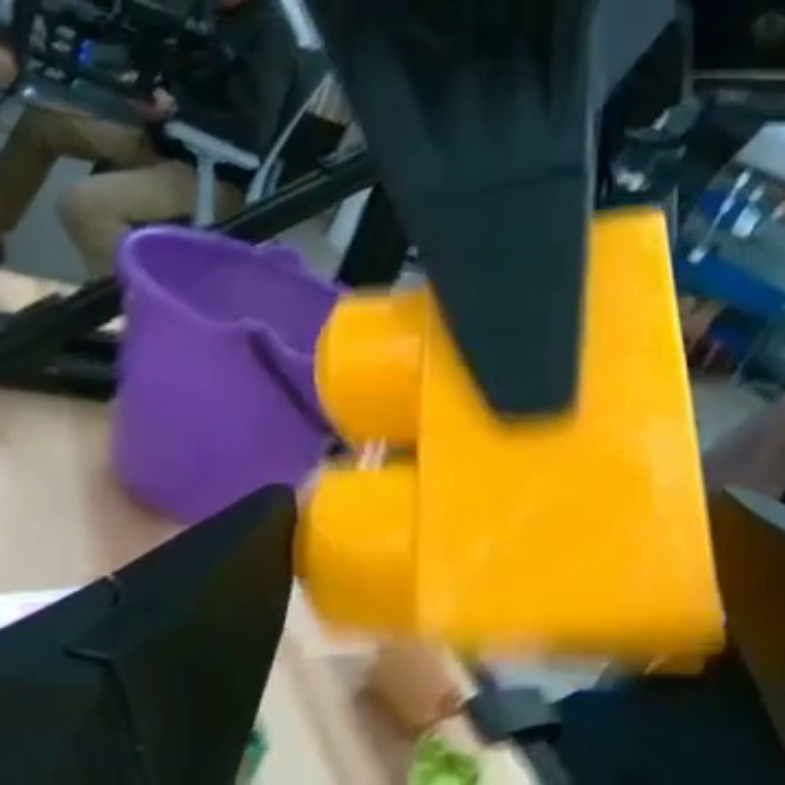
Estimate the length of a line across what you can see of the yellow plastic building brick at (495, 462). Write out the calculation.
Physical span ≈ 5.5 cm
Edges: (316, 488), (694, 434)
Span in the image = √((694 - 316)² + (488 - 434)²) = 382 px
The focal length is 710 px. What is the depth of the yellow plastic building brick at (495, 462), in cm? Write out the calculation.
Distance from the camera = focal length × physical span / span in the image = 710 × 5.5 / 382 = 10.2 cm
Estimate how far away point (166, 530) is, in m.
0.39
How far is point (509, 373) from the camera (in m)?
0.10
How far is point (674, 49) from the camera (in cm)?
16.9
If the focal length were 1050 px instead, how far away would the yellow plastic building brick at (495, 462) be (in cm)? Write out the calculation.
Distance from the camera = focal length × physical span / span in the image = 1050 × 5.5 / 382 = 15.1 cm
